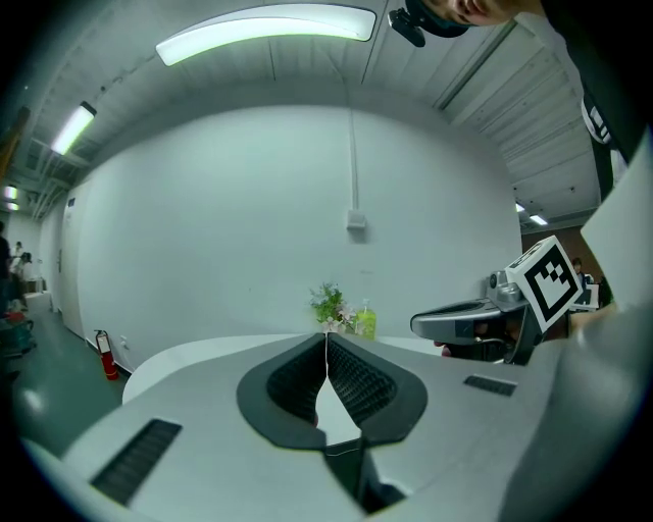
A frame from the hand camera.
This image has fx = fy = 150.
What's the distance to point [342, 351] from the camera position? Roughly is fine.
87 mm
Assess if point [418, 179] is at a larger distance from the camera than point [324, 288].
yes
how much deeper in the frame is point [429, 245] than point [363, 346]
Roughly is fine.
756 mm
Tell me the distance from the viewpoint to point [334, 229]. Roughly is fine.
790 mm
Is point [329, 189] less than 500 mm from the camera?
no
how far is point [429, 245] from point [329, 189] in real life
Roughly is fine.
679 mm
I'm wondering how far point [418, 179] is from point [324, 288]. Roughly is fine.
915 mm
